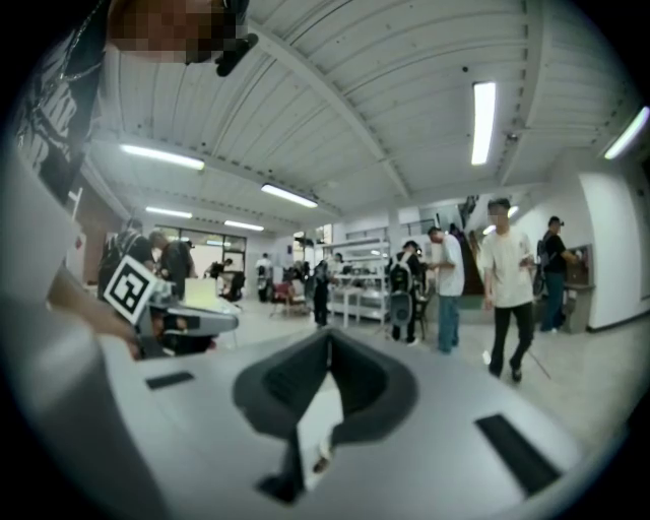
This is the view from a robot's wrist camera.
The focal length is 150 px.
[request] I'm wondering how far the spot at (279,122) is from the spot at (426,140). Report lengths in m. Round it.
[reply] 2.0 meters
[request] Distance from camera: which is greater, the spot at (330,126) or the spot at (413,201)?
[reply] the spot at (413,201)
[request] Which is at less depth: the spot at (394,180) or the spot at (426,140)?
[reply] the spot at (426,140)
[request] Give me the range from the camera to the spot at (369,331). Report lengths in m. Round it.
[reply] 2.6 meters
[request] In terms of depth, which comes first from the camera: the spot at (337,215) or the spot at (279,122)?
[reply] the spot at (279,122)
